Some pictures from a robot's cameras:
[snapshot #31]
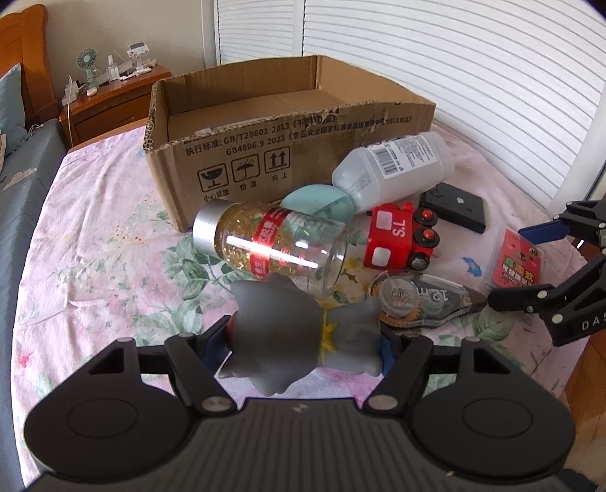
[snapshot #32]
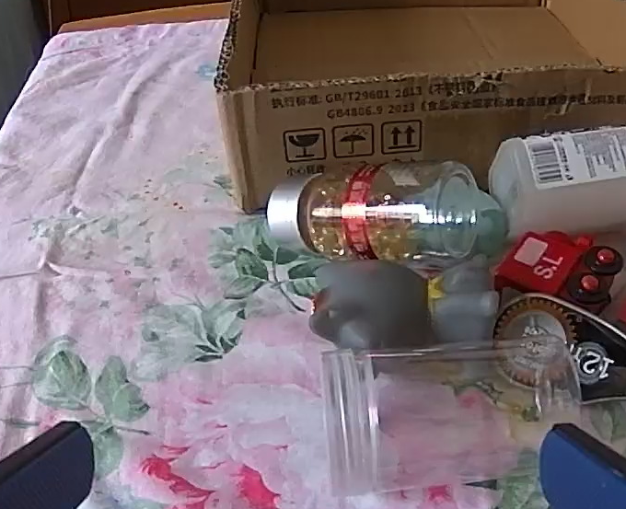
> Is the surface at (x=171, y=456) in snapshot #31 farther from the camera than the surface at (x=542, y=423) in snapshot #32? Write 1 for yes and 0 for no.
0
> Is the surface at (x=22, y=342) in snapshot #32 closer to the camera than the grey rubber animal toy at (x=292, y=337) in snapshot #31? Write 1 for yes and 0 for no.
0
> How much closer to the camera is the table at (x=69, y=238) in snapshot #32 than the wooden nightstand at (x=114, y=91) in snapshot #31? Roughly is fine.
38 cm.
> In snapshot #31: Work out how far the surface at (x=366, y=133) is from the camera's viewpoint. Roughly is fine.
Roughly 22 cm.
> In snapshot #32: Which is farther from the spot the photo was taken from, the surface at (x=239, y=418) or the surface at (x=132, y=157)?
The surface at (x=132, y=157).
